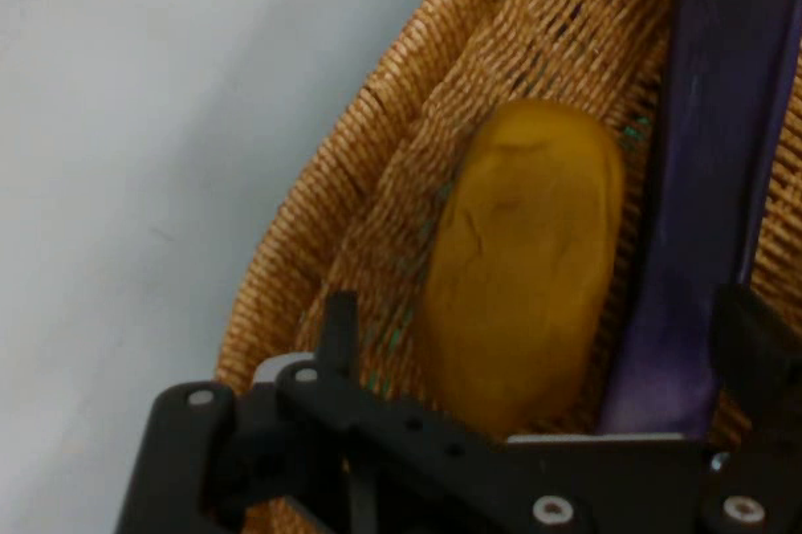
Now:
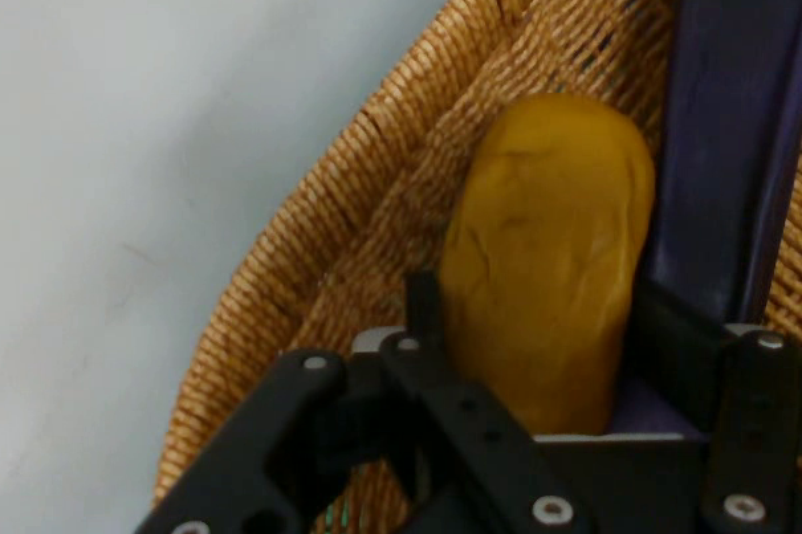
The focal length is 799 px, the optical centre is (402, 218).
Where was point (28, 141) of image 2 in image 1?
[53, 136]
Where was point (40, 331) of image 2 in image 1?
[71, 315]
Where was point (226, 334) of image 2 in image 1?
[256, 298]
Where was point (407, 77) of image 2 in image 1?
[403, 54]
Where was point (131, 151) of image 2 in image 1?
[147, 141]
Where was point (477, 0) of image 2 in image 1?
out of view
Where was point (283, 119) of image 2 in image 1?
[283, 103]
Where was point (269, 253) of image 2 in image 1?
[290, 222]
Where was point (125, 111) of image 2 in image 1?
[139, 104]
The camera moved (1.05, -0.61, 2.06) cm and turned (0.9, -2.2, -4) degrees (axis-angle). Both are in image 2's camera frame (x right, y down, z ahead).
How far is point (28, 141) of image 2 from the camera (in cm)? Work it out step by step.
Match in image 1: (53, 136)
Lens distortion: small
With the camera's turn undone = (53, 136) rotated by (-0.9, 2.2, 4) degrees = (95, 127)
Parallax in x = 95 - 28 = 67 px
Pixels from centre = 95 - 402 = -307 px
Depth = (focal length * move right - pixels from centre * move ahead) / parallax = (799 * 1.05 - (-307) * 2.06) / 67 = (838.95 - (-632.42)) / 67 = 1471.37 / 67 = 22.0 cm
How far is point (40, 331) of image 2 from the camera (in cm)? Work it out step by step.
Match in image 1: (71, 315)
Lens distortion: small
With the camera's turn undone = (71, 315) rotated by (-0.9, 2.2, 4) degrees = (100, 304)
Parallax in x = 100 - 40 = 60 px
Pixels from centre = 100 - 402 = -302 px
Depth = (focal length * move right - pixels from centre * move ahead) / parallax = (799 * 1.05 - (-302) * 2.06) / 60 = (838.95 - (-622.12)) / 60 = 1461.07 / 60 = 24.4 cm
